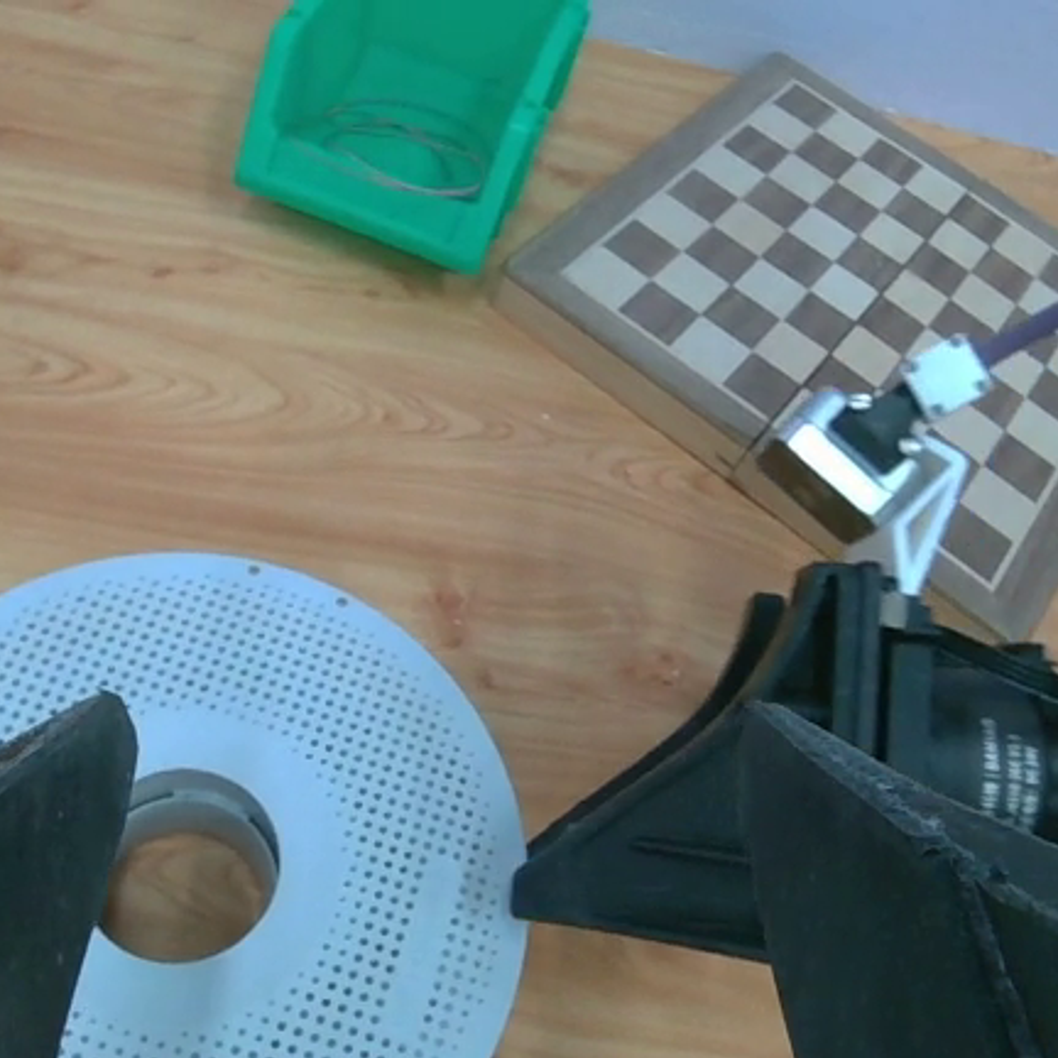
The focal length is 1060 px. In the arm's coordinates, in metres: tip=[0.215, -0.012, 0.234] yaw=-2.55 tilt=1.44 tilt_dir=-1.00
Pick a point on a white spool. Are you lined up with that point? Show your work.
White spool: pixel (287, 1054)
Spot straight below the gripper: (320, 969)
Offset right in the image ≈ -0.007 m
Offset up in the image ≈ -0.022 m
Image right, in the arm's axes = (cos(yaw), sin(yaw)) = (cos(-2.55), sin(-2.55)) = (-0.830, -0.558)
Image up, in the arm's axes = (-sin(yaw), cos(yaw)) = (0.558, -0.830)
Move = offset right × image right + offset up × image up = -0.007 × (-0.830, -0.558) + (-0.022) × (0.558, -0.830) = (-0.006, 0.022) m
New position = tip + move = (0.215, -0.012) + (-0.006, 0.022) = (0.209, 0.010) m
Distance to move = √((-0.006)² + 0.022²) = 0.023 m
Lined up (within 0.02 m)? 0.023 ≥ 0.02, so no
